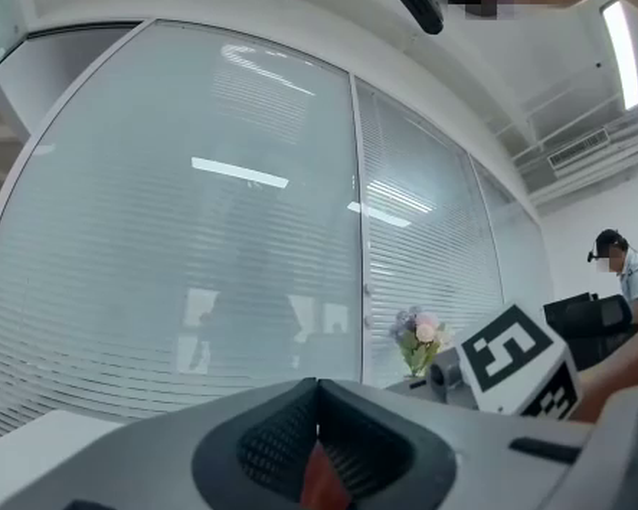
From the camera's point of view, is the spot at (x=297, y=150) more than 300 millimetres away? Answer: Yes
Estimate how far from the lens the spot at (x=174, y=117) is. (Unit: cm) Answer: 54.6 centimetres
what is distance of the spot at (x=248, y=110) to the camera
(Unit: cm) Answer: 67.0 centimetres
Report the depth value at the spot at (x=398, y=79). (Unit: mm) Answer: 1321 millimetres
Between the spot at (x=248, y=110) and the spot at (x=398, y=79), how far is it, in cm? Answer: 130.3 centimetres
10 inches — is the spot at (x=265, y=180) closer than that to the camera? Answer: No
